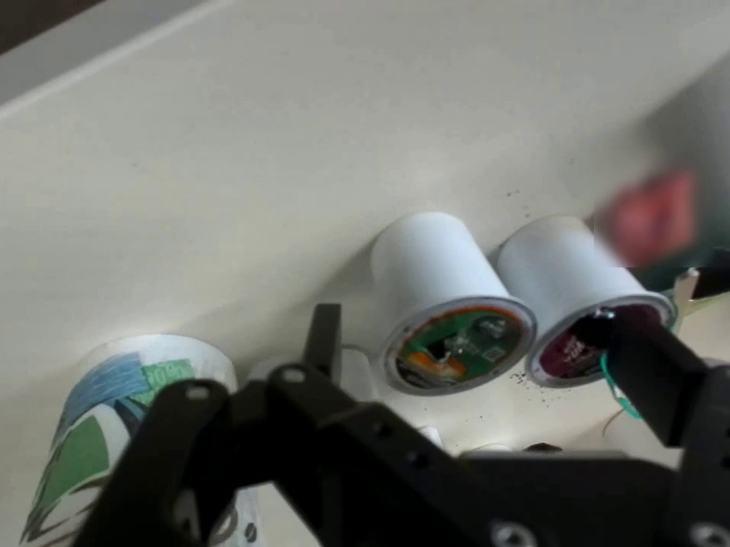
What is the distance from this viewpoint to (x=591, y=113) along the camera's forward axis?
0.556ft

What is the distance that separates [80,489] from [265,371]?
8.3cm

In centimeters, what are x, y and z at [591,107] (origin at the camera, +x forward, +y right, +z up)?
(16.8, 6.9, 5.0)

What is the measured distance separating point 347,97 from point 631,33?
0.080 metres

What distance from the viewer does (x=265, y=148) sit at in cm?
15.5

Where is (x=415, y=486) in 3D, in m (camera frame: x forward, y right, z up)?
(0.079, 0.007, -0.030)

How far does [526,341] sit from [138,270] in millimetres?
124

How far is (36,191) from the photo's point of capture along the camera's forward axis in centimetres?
15.1

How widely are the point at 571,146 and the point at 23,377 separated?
206 mm

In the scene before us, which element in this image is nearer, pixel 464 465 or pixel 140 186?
pixel 464 465

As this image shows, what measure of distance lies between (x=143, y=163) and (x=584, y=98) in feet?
0.418

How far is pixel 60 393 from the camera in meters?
0.213

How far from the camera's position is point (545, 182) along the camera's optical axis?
0.186 metres

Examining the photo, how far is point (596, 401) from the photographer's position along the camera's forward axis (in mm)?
317

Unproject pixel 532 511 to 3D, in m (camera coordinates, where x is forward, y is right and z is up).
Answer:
(0.076, 0.023, -0.033)

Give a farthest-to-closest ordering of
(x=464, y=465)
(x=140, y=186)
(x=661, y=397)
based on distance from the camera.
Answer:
(x=140, y=186), (x=661, y=397), (x=464, y=465)

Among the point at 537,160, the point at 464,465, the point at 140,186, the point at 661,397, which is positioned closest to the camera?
the point at 464,465

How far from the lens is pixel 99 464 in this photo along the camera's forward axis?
0.527 feet

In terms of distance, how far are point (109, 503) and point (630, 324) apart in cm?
12.9

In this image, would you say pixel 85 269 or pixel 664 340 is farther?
pixel 85 269

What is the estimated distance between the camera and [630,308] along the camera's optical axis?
170 millimetres

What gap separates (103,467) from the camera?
160 mm

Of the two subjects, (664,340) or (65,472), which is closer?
(664,340)
